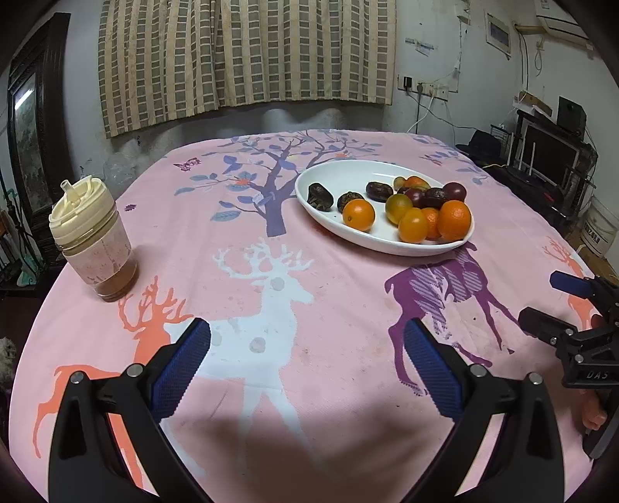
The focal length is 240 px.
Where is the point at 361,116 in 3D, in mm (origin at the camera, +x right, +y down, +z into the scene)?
(276, -695, 1033)

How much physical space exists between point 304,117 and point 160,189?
864 mm

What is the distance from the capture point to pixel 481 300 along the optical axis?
0.20 m

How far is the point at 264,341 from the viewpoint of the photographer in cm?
17.9

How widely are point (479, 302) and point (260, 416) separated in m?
0.23

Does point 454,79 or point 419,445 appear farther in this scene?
point 454,79

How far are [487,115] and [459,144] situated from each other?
12.79 inches

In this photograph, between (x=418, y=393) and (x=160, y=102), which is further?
(x=160, y=102)

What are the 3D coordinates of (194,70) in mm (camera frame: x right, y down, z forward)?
(-451, -744, 663)

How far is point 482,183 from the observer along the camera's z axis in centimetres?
42.3

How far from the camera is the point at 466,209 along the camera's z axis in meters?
0.21

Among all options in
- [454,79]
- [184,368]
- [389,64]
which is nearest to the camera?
[184,368]

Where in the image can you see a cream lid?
[82, 207]

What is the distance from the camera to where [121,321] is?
0.18 metres

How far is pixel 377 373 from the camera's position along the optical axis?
156mm

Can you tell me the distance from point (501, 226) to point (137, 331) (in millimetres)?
518

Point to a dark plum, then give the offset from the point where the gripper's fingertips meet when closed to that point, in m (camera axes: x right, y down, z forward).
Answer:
[454,191], offset (0.212, -0.125, 0.154)

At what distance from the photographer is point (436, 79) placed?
0.89 metres

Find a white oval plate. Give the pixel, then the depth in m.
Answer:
(329, 174), 0.376 m

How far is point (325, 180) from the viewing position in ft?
1.20
